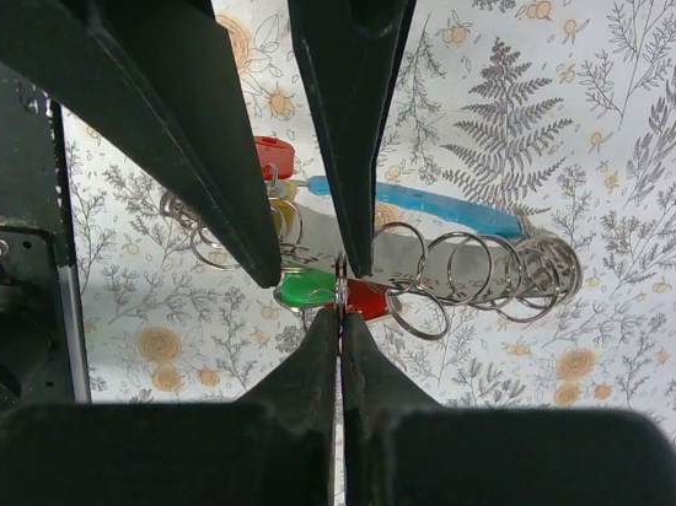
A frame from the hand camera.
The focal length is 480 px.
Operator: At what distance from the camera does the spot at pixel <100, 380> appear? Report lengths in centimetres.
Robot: About 44.9 cm
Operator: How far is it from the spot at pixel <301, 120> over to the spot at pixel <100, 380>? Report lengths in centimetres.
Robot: About 30.7 cm
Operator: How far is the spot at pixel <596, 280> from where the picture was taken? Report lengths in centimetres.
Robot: About 43.5 cm
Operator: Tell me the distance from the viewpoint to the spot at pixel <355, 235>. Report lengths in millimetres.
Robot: About 120 mm
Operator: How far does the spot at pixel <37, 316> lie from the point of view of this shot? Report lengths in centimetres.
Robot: About 39.7 cm
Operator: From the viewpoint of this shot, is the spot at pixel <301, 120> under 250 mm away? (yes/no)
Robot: No
